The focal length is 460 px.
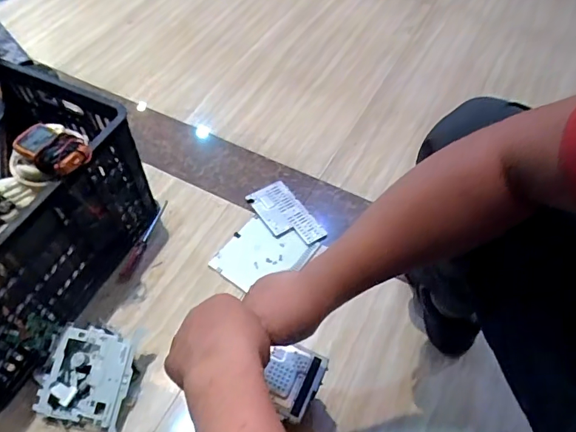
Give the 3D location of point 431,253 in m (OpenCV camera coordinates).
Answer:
(0.135, 0.035, 0.437)

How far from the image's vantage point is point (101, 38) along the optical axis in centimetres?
134.3

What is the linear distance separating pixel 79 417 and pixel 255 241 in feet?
1.445

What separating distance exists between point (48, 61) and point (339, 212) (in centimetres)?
104.1

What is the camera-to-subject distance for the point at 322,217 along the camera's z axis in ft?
3.355

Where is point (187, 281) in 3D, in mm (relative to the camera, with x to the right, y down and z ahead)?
(-202, 130, 927)

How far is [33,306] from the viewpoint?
782 mm

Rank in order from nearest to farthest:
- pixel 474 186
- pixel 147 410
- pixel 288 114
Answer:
pixel 474 186
pixel 147 410
pixel 288 114

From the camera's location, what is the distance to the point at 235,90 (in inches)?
48.42

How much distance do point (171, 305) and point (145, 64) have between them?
756 mm

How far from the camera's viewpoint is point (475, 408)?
2.547ft

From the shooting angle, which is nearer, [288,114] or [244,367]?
[244,367]

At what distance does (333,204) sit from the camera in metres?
1.050

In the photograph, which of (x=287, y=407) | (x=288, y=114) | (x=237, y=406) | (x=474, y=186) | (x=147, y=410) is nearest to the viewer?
(x=237, y=406)

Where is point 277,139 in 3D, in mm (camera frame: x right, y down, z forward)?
(-31, -216, 1313)

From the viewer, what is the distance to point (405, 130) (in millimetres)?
1210

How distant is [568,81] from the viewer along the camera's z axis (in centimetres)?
142.9

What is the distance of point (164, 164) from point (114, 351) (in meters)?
0.467

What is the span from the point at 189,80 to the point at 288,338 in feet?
3.579

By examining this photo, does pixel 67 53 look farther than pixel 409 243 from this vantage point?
Yes

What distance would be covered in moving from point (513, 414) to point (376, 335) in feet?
0.815

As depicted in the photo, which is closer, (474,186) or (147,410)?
(474,186)

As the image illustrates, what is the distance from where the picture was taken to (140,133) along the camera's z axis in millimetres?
1160
